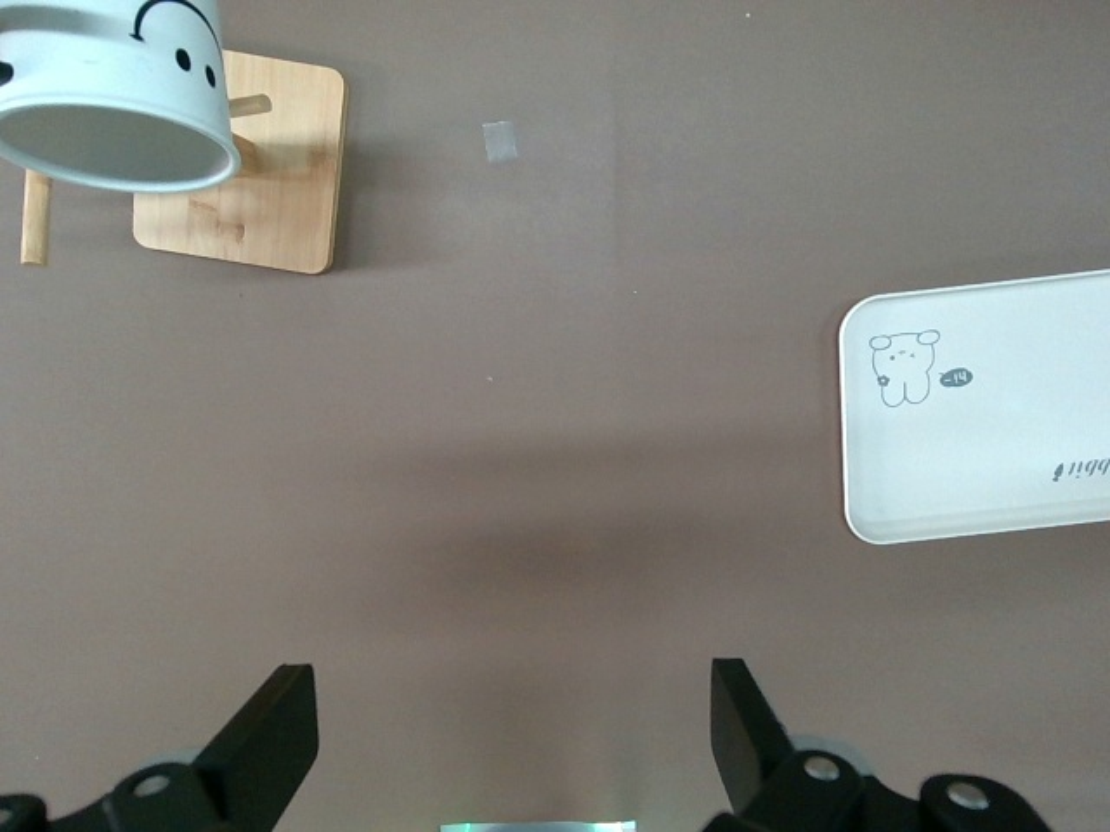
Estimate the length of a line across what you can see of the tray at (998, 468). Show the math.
True size ≈ 21.7 cm
Edge pixels: (967, 287), (990, 530)
Size in pixels = √((990 - 967)² + (530 - 287)²) = 244 px
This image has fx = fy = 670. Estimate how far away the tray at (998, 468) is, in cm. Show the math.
Distance from the camera = focal length · true size / size in pixels = 670 · 21.7 / 244 = 59.6 cm
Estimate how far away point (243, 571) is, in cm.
60.6
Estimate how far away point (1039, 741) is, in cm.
63.7
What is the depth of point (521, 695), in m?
0.628
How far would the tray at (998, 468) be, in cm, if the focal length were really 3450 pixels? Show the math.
Distance from the camera = focal length · true size / size in pixels = 3450 · 21.7 / 244 = 306.8 cm
